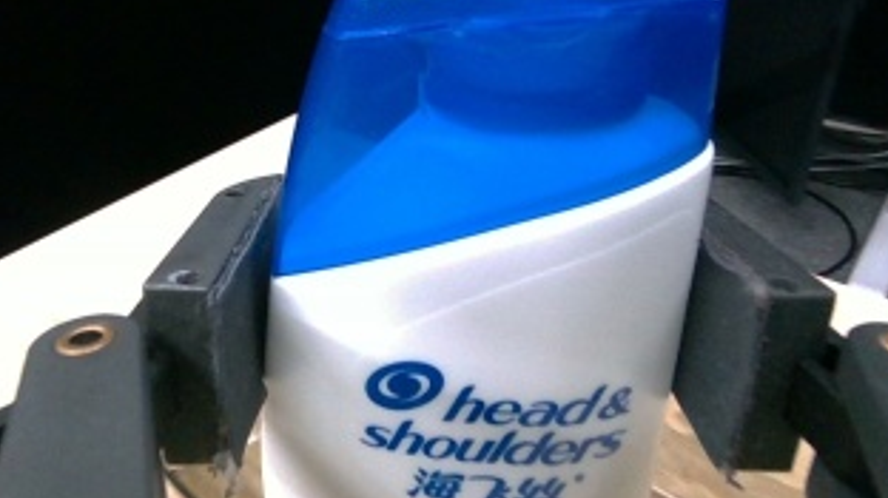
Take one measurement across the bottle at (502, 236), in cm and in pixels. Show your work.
Physical size: about 5.3 cm
Edges: (281, 217), (695, 253)
Size in pixels = sqrt((695 - 281)^2 + (253 - 217)^2) = 416 px
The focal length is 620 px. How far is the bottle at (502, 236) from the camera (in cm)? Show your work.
Distance = focal length * physical size / size in pixels = 620 * 5.3 / 416 = 7.9 cm
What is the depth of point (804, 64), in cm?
120.4
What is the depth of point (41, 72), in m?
0.86
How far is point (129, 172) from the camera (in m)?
1.01
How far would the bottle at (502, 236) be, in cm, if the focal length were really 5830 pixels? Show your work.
Distance = focal length * physical size / size in pixels = 5830 * 5.3 / 416 = 74.3 cm
